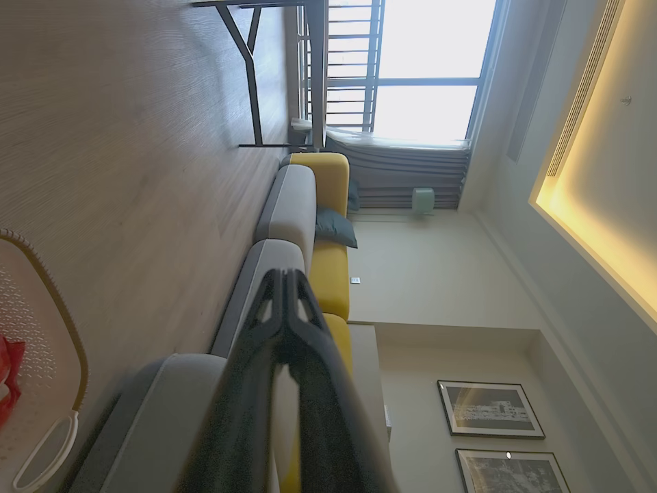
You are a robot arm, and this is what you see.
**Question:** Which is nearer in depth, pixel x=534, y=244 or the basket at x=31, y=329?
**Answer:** basket at x=31, y=329

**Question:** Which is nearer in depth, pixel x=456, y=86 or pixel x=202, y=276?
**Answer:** pixel x=202, y=276

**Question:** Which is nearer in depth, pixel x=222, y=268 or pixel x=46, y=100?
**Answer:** pixel x=46, y=100

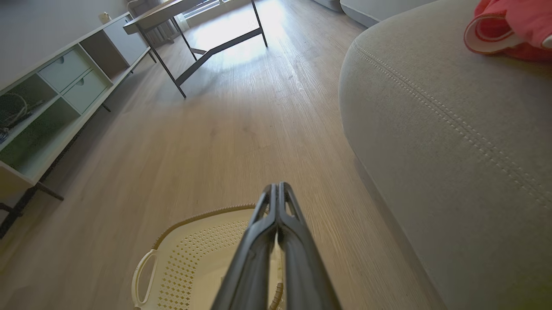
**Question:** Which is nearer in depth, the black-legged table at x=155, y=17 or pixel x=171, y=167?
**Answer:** pixel x=171, y=167

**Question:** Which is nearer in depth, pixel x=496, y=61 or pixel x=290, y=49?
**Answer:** pixel x=496, y=61

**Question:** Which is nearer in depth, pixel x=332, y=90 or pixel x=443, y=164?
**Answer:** pixel x=443, y=164

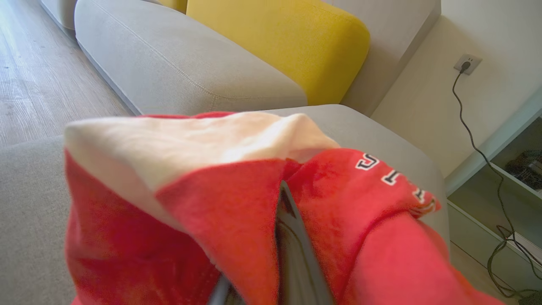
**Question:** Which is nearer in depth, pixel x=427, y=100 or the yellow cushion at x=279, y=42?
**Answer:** yellow cushion at x=279, y=42

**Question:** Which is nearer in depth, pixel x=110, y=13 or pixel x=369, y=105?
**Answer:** pixel x=110, y=13

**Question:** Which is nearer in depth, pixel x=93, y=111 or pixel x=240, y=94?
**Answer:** pixel x=240, y=94

